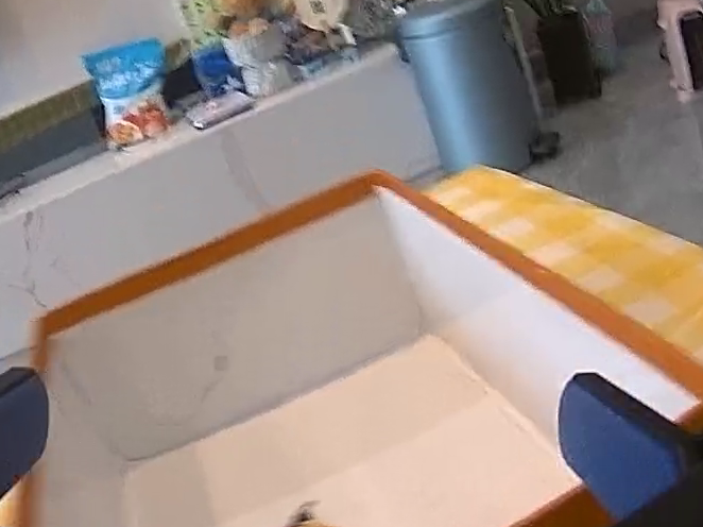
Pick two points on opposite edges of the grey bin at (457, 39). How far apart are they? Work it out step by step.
True span ≈ 22.2 cm
Edges: (423, 100), (523, 70)
Apparent span = √((523 - 423)² + (100 - 70)²) = 104 px
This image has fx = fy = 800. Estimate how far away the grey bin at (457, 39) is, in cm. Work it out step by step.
Distance = focal length × true span / apparent span = 800 × 22.2 / 104 = 170.8 cm
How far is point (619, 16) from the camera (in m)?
2.17
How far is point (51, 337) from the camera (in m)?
0.40
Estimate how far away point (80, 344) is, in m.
0.41
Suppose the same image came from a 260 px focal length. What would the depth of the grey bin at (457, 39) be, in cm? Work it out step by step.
Distance = focal length × true span / apparent span = 260 × 22.2 / 104 = 55.5 cm
